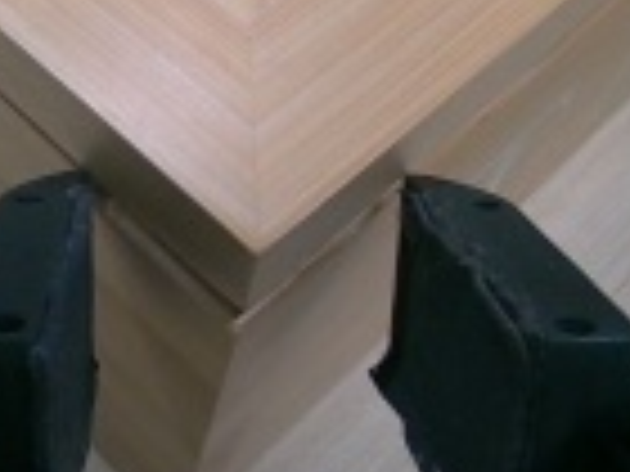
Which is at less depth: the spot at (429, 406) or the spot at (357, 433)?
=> The spot at (429, 406)
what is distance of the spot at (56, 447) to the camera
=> Around 74 mm
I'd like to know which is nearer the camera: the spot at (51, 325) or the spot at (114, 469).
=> The spot at (51, 325)
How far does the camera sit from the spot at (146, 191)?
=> Around 84 mm
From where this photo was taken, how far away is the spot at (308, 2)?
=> Around 92 mm
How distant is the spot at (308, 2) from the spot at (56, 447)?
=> Around 47 mm
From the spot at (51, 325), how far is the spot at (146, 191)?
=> Around 17 mm
